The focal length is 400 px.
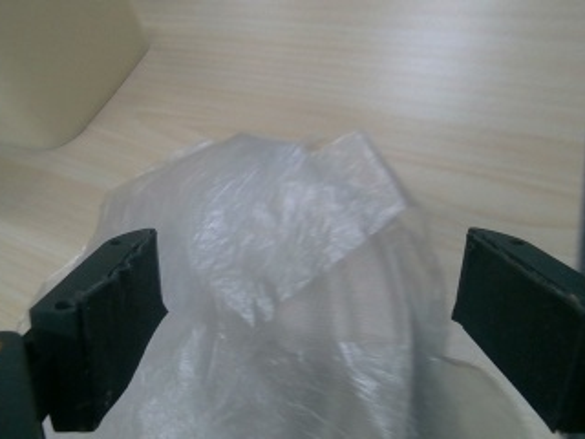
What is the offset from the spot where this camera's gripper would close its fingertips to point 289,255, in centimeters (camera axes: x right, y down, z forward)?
(-0.4, 1.1, 8.5)

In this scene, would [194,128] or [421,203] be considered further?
[194,128]

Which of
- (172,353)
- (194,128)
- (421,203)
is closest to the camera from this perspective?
(172,353)

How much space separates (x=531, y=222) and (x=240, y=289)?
0.143 m

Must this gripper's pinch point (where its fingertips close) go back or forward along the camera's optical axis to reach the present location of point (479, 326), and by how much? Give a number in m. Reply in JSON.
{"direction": "back", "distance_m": 0.024}

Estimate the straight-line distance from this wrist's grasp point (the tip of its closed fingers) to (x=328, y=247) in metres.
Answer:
0.085

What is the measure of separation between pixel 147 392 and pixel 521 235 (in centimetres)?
18.7

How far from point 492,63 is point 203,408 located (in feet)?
0.856

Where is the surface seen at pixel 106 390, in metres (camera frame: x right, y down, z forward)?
(-0.033, 0.031, 0.069)

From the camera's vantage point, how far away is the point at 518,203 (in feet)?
0.660

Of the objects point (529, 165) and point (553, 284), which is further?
point (529, 165)

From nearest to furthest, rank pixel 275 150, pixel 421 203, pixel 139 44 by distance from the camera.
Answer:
pixel 421 203 < pixel 275 150 < pixel 139 44

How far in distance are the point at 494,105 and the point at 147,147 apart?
0.721 feet

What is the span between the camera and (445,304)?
17.9 centimetres

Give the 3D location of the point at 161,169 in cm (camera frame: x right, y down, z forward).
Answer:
(-8.4, -3.2, 25.2)

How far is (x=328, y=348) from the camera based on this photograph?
0.565 ft

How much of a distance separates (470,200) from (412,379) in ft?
0.314

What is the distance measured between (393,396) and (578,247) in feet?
0.357

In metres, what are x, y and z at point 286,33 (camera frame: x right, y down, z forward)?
(-0.005, -0.146, 0.313)

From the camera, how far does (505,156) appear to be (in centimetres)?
21.8

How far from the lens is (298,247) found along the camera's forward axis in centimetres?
19.9

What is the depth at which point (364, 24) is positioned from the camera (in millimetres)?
303

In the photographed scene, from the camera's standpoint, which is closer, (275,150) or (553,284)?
(553,284)

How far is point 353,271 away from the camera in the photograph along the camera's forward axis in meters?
0.189

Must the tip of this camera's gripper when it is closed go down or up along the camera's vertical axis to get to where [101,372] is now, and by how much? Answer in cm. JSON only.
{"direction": "down", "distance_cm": 2.0}

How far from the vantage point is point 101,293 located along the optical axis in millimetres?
69

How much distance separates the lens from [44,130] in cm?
26.6
